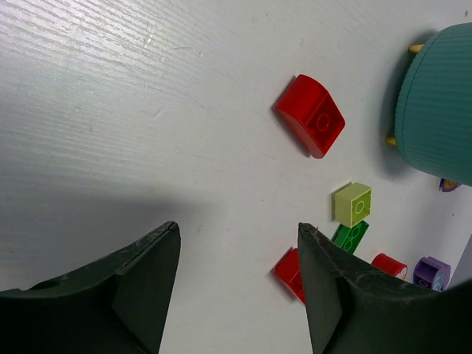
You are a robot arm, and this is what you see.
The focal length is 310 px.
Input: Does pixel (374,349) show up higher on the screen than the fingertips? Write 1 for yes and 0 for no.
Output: 0
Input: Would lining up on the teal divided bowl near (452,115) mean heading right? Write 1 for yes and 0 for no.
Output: 1
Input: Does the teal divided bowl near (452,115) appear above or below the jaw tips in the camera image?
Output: above
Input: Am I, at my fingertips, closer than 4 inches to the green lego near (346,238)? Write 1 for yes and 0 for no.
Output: 0
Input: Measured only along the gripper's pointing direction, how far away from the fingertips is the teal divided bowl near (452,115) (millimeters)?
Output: 130
